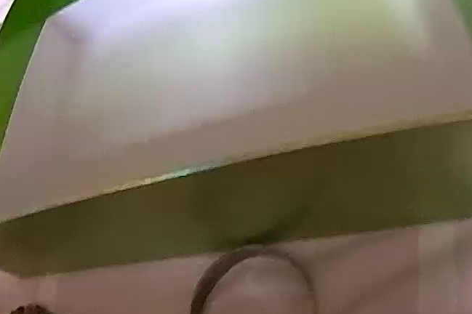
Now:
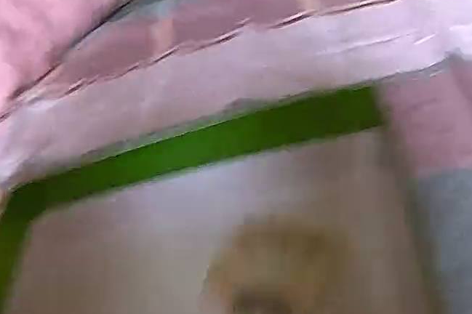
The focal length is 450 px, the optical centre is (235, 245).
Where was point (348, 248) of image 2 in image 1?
out of view
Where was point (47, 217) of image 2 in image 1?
[60, 16]
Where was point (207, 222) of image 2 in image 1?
out of view
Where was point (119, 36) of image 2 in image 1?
out of view
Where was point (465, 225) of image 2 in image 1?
out of view
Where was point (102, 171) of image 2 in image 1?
out of view
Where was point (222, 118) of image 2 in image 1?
out of view
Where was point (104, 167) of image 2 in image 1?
out of view
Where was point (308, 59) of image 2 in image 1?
out of view
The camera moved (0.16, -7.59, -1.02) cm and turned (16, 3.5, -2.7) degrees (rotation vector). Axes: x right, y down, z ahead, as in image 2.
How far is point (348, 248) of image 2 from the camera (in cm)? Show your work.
Match in image 1: out of view, so can't triangulate
Estimated depth ≈ 26.8 cm
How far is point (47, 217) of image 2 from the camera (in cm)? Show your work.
Match in image 1: (60, 16)
Lens distortion: too large to triangulate
Estimated depth ≈ 34.2 cm
